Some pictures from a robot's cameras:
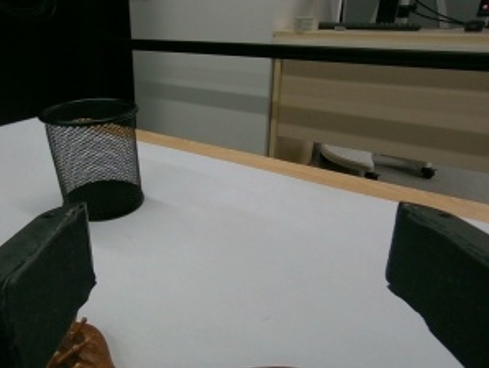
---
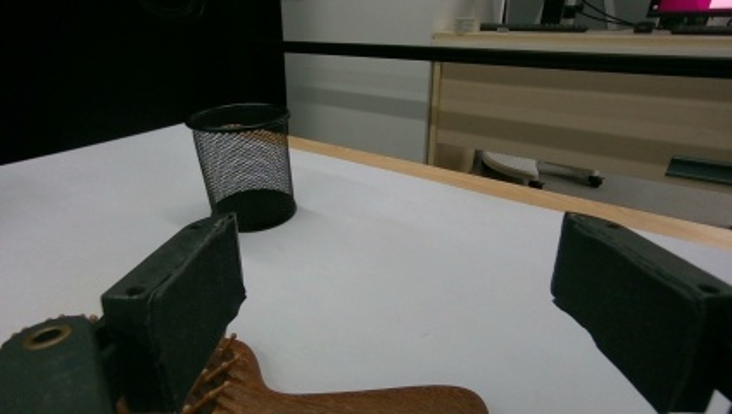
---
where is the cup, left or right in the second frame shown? left
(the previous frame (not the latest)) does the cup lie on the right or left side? left
